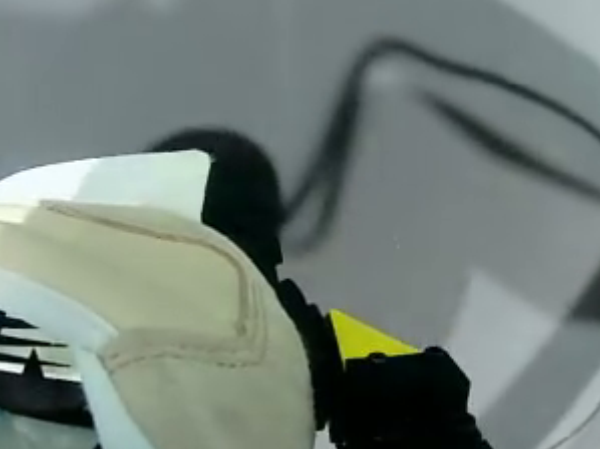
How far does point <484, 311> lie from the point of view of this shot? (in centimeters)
25.1 centimeters

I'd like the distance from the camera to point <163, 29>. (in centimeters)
17.9 centimeters

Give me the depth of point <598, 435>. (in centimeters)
33.6 centimeters

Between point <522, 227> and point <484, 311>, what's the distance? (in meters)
0.059 meters

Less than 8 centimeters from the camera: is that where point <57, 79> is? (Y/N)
N

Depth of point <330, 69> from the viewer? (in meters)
0.203 meters

